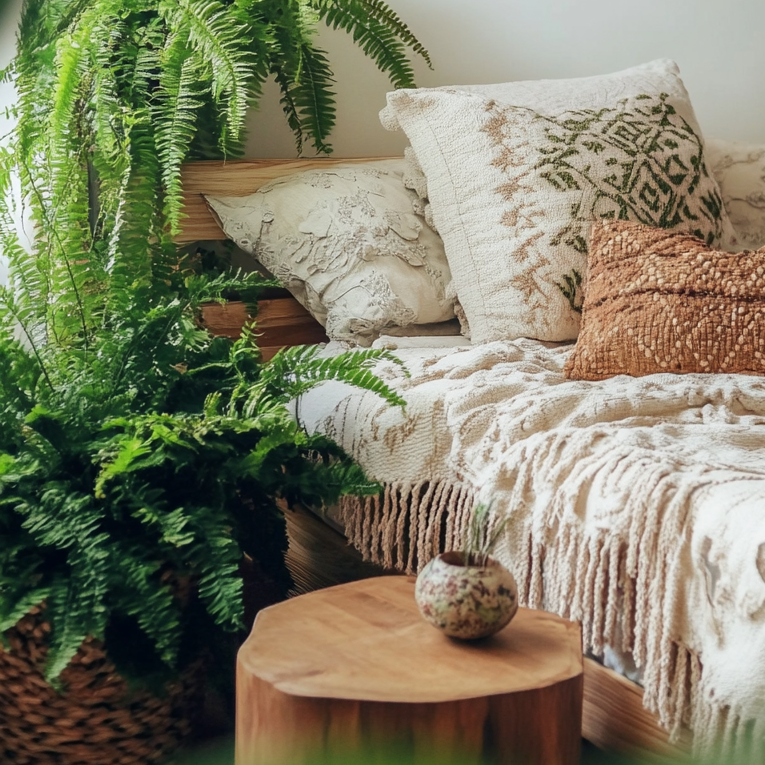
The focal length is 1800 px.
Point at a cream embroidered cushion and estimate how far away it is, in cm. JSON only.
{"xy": [552, 185], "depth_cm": 279.3}
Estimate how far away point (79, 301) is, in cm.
251.5
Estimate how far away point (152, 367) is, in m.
2.46
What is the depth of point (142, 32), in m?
2.80
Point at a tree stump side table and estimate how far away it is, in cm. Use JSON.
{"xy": [409, 686], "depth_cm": 195.7}
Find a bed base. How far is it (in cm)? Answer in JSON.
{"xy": [328, 543], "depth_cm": 265.7}
